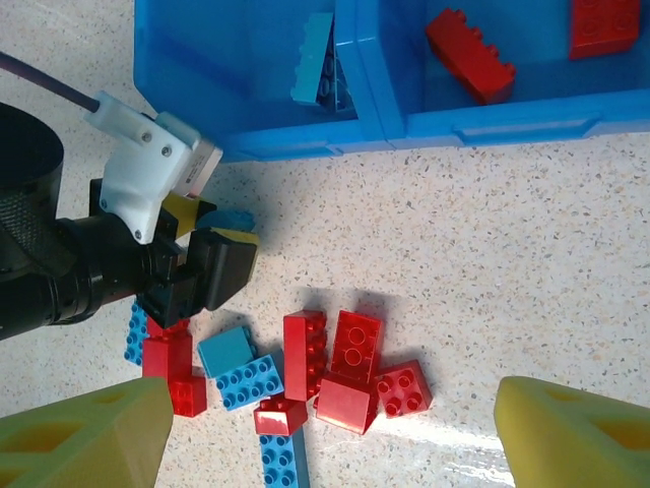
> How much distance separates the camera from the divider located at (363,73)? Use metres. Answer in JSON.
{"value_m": 0.207}
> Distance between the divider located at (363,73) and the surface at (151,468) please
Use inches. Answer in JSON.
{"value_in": 7.6}
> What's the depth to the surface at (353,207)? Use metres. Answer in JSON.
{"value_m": 0.313}
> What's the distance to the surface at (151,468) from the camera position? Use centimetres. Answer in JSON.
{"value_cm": 8.5}
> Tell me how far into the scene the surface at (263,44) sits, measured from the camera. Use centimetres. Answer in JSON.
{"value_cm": 34.1}
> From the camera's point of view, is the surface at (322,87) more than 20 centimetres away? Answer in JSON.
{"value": true}
